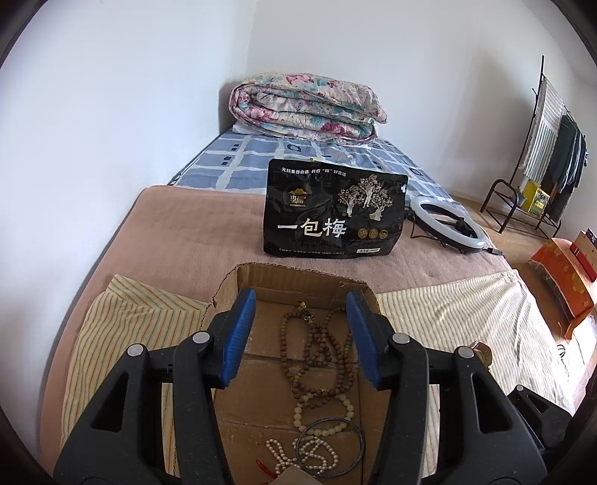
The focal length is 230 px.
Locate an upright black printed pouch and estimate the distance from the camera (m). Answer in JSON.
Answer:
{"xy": [332, 213], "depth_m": 0.359}

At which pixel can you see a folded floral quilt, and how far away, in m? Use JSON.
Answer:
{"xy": [306, 105], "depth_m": 0.928}

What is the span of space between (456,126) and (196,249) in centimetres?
197.9

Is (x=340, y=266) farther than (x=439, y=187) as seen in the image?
No

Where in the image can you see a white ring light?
[448, 224]

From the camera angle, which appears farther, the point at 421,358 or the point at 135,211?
the point at 135,211

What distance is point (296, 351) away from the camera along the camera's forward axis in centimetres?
23.7

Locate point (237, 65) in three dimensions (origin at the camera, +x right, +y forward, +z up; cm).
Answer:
(-33.2, 96.1, 91.7)

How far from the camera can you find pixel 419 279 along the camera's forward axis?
37.3cm

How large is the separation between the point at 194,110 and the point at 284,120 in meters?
0.44

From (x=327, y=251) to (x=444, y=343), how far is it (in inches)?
9.59

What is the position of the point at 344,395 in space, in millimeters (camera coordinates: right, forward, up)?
(49, 199, -171)

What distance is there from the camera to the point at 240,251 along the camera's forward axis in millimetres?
364

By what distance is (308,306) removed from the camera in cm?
28.7

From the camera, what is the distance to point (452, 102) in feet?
4.14

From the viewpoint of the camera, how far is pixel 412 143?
4.953ft

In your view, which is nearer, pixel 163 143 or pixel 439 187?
pixel 163 143

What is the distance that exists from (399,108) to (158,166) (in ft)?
5.08

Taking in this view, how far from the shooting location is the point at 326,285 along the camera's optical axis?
269 millimetres

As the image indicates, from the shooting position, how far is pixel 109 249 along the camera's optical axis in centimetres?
29.9
